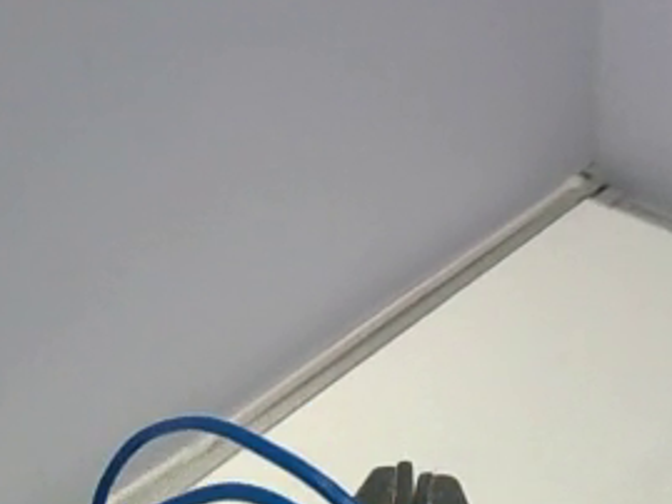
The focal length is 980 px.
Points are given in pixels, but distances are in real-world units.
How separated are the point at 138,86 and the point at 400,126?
260mm

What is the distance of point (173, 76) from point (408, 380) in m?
0.320

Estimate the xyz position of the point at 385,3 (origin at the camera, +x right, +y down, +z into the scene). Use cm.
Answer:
(4.1, -19.0, 78.9)

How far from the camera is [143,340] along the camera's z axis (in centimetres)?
74.4

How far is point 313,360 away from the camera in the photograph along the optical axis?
2.869 feet

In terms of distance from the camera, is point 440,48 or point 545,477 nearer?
point 545,477

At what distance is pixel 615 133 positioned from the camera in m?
1.051

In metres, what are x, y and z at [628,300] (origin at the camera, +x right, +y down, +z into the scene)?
(0.269, 0.044, 0.880)

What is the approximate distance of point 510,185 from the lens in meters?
0.999

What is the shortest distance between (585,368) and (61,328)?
421 millimetres

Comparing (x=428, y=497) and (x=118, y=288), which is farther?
(x=118, y=288)

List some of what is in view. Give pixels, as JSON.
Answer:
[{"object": "blue cable", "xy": [218, 427]}]

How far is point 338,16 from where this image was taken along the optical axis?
0.762 meters

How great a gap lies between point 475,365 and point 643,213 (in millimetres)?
302

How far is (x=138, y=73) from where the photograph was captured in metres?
0.662

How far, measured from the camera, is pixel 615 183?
1073mm

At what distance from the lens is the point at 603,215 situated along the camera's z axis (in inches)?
39.25
